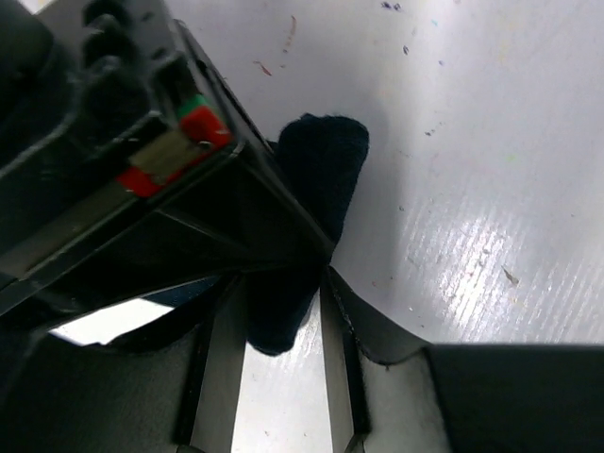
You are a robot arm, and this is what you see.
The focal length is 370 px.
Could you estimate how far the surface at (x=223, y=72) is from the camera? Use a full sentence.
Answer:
The depth of the surface at (x=223, y=72) is 152 mm.
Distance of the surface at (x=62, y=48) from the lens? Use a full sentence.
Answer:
From the viewpoint of this photo, the surface at (x=62, y=48) is 70 mm away.
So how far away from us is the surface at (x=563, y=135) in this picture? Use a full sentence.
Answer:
The estimated depth of the surface at (x=563, y=135) from the camera is 125 mm.
